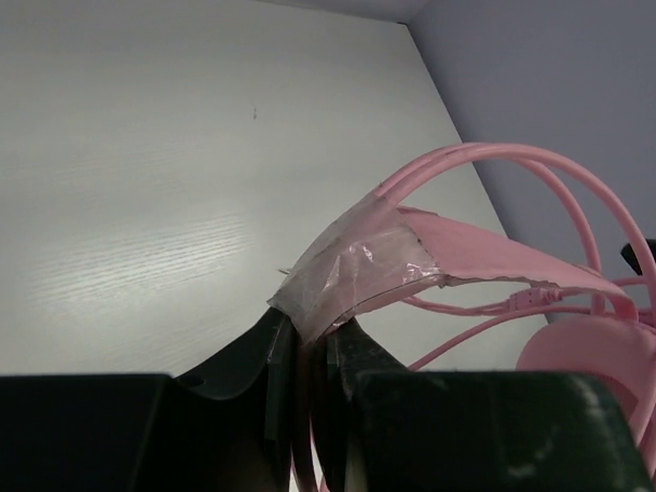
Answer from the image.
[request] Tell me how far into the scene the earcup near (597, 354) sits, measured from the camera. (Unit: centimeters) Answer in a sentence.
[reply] Seen from the camera, the earcup near (597, 354) lies at a depth of 19.2 centimeters.
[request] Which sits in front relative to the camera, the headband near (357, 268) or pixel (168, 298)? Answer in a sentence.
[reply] Weighing the headband near (357, 268) against pixel (168, 298) for camera distance, the nearer is the headband near (357, 268).
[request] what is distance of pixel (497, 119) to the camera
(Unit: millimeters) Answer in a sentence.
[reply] Pixel (497, 119) appears at a camera distance of 800 millimeters.
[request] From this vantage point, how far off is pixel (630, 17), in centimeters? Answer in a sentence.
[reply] From the lens, pixel (630, 17) is about 62.5 centimeters away.
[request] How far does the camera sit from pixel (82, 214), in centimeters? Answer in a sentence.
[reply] The camera is separated from pixel (82, 214) by 39.0 centimeters.
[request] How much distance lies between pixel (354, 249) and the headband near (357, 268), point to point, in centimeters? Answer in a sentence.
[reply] Between pixel (354, 249) and the headband near (357, 268), the distance is 0.6 centimeters.
